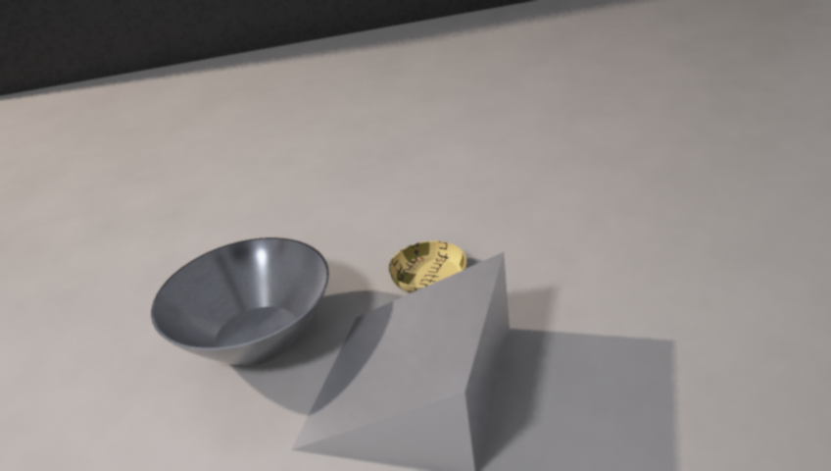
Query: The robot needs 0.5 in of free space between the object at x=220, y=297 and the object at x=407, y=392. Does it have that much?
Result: yes
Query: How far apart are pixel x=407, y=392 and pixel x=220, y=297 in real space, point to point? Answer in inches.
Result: around 6.9 in
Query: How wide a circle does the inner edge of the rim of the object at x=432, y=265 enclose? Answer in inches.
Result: around 1.9 in
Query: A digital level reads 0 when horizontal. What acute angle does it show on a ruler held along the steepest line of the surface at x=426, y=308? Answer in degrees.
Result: around 30°
